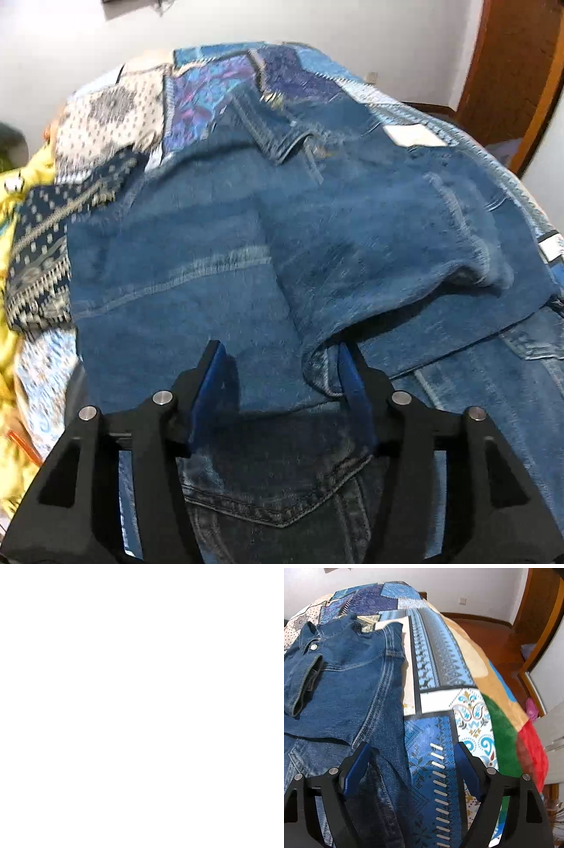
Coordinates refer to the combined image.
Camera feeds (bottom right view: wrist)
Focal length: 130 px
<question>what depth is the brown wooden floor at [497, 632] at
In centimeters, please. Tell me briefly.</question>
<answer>Looking through the camera, the brown wooden floor at [497, 632] is about 129.4 cm away.</answer>
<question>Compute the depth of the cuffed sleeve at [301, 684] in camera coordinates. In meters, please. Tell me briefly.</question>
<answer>The distance from the camera to the cuffed sleeve at [301, 684] is 0.116 m.</answer>
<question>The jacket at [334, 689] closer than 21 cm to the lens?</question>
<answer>yes</answer>
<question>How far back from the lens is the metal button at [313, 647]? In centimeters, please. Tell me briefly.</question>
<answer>The metal button at [313, 647] lies at roughly 20.7 cm from the camera.</answer>
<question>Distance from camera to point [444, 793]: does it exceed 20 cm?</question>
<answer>no</answer>
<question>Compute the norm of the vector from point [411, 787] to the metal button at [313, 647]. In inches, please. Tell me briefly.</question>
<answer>The metal button at [313, 647] lies at a distance from point [411, 787] of about 13.6 in.</answer>
